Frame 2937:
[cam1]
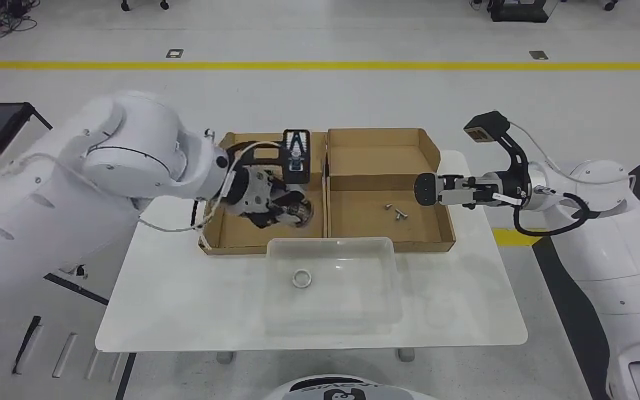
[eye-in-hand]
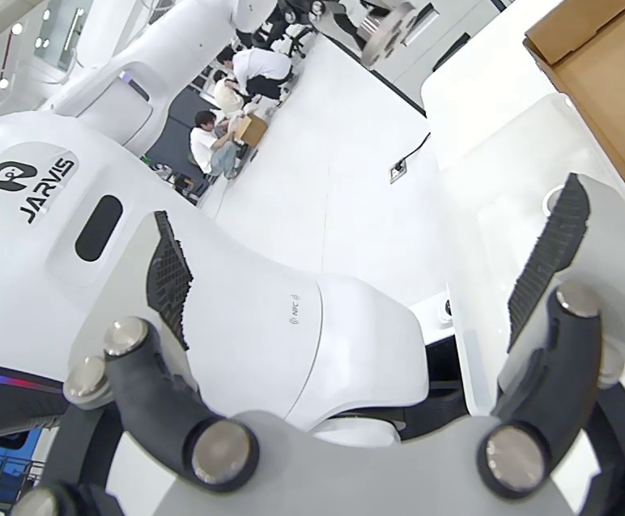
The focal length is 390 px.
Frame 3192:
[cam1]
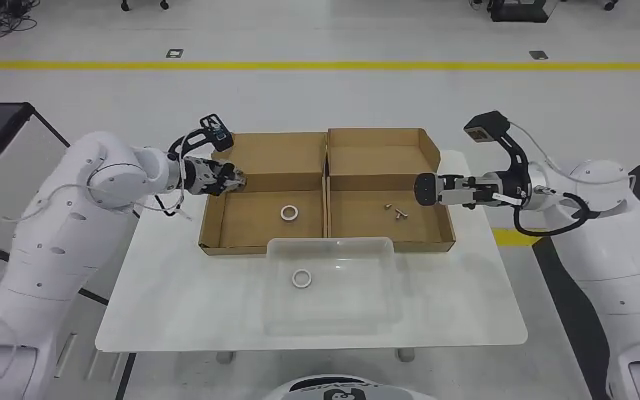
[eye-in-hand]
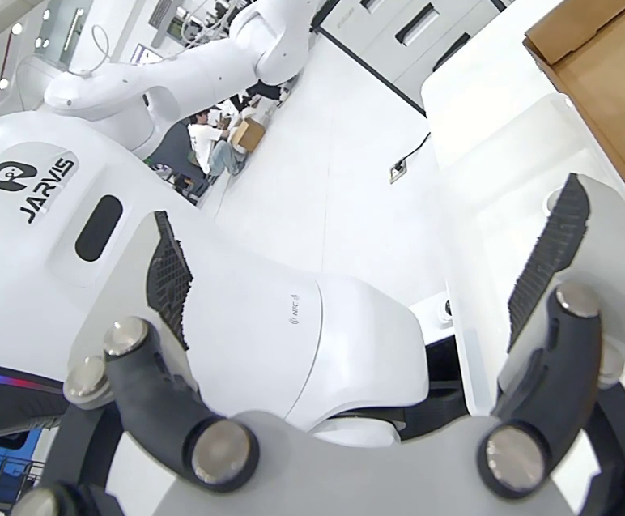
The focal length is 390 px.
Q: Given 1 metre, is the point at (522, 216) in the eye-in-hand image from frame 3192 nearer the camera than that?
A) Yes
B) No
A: A) Yes
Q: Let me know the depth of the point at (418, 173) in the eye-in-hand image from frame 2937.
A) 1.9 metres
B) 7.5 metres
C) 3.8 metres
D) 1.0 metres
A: A) 1.9 metres
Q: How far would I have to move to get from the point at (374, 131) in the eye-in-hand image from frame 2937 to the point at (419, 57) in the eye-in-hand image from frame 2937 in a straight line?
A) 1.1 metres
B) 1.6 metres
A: B) 1.6 metres
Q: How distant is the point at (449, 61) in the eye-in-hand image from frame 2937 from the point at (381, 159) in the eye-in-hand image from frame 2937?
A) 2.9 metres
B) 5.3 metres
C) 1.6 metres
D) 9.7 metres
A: C) 1.6 metres
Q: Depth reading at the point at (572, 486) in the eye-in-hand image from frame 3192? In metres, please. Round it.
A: 0.3 metres
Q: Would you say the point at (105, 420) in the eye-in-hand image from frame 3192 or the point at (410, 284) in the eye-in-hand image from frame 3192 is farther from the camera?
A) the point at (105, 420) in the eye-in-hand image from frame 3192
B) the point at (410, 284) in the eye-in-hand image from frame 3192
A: B) the point at (410, 284) in the eye-in-hand image from frame 3192
